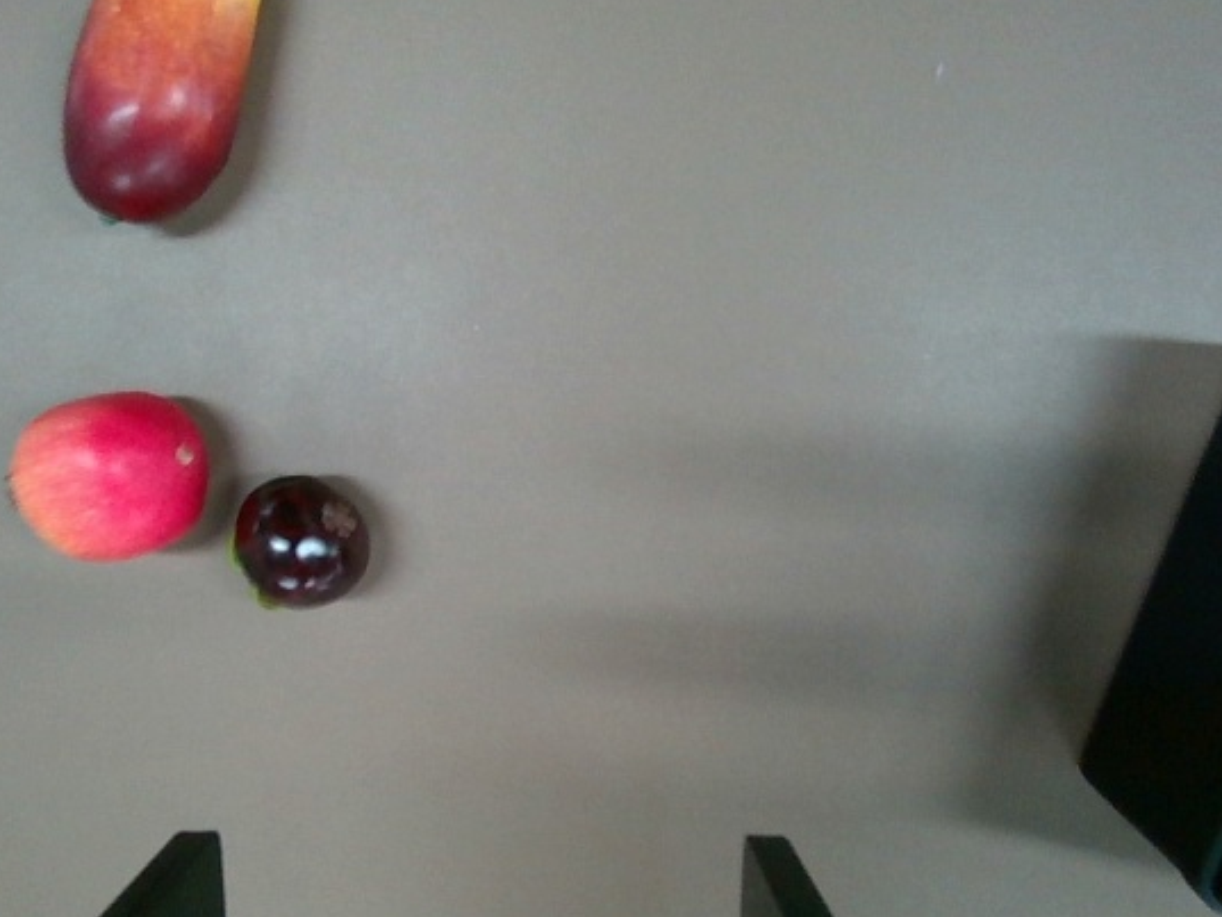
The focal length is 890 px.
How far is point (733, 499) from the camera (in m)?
0.423
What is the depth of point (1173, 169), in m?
0.391
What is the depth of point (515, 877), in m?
0.465
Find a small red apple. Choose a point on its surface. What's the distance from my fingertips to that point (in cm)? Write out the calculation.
Where the fingertips would meet: at (482, 882), depth ≈ 16.4 cm
Small red apple: at (108, 472), depth ≈ 36.2 cm
Ahead = object depth - fingertip depth = 36.2 - 16.4 = 19.8 cm
Right of the fingertips ≈ -16.7 cm
Down from the fingertips ≈ -9.4 cm
Distance = √(ahead² + right² + down²) = √(19.8² + (-16.7)² + (-9.4)²) = 27.6 cm
